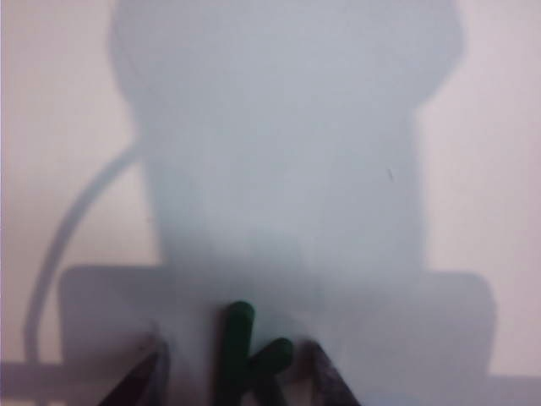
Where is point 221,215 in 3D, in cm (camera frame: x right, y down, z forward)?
(-1.3, 0.3, 9.4)

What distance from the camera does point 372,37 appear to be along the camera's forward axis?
8.7 cm

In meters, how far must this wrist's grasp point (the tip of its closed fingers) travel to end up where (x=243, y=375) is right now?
0.007

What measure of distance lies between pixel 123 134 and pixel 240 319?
5.3cm

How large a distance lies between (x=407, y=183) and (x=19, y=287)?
101mm

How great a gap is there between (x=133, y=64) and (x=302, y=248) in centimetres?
5.9

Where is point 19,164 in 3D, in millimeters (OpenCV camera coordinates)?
(-62, -9, 94)

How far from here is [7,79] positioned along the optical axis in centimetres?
9.0

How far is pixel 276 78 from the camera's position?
0.292ft

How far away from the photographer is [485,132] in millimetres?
90

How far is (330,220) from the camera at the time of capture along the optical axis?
0.309 feet

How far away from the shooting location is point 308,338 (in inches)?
3.91

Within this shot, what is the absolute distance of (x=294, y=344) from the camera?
0.326 ft

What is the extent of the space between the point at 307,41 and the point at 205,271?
60mm

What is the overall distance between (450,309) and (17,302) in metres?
0.110

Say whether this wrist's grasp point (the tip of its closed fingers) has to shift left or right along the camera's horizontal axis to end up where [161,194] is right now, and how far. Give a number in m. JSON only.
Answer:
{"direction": "left", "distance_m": 0.019}

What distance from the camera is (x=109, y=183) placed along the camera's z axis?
9.4cm

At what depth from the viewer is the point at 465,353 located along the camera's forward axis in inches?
3.89

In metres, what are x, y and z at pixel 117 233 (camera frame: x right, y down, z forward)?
(-0.039, 0.008, 0.096)

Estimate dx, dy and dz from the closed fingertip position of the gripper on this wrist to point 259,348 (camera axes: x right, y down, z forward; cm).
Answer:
(0.5, 0.1, 0.4)

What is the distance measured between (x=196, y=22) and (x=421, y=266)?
7.9 centimetres
